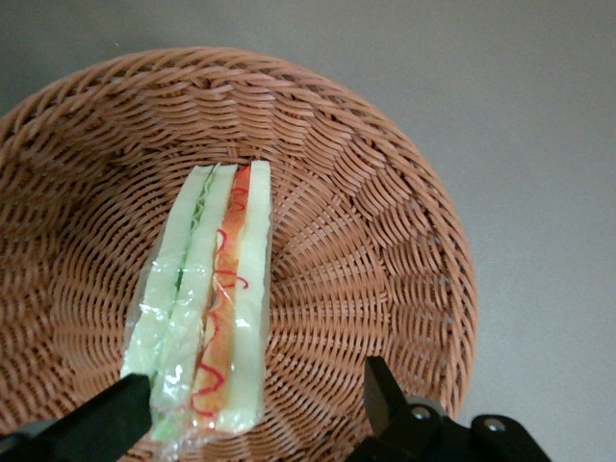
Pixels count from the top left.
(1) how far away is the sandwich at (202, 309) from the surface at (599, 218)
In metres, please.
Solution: ~0.268 metres
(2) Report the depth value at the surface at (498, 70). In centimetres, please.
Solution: ~24.2 centimetres
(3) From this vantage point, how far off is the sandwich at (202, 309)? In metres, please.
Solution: ~0.145 metres
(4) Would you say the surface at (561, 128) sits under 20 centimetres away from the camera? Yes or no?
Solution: No
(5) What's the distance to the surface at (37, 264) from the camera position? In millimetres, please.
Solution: ~224 millimetres
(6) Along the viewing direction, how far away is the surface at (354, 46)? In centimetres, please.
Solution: ~23.6 centimetres
